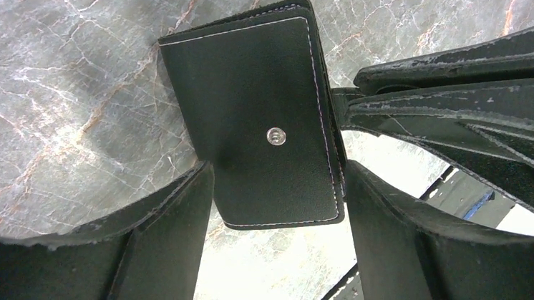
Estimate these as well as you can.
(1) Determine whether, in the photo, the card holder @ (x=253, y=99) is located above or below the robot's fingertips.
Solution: above
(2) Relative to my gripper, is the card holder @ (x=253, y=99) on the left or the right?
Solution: left
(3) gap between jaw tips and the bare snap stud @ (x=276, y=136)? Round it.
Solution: approximately 2 cm
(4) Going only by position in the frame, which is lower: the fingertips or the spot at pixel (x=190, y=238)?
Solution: the spot at pixel (x=190, y=238)
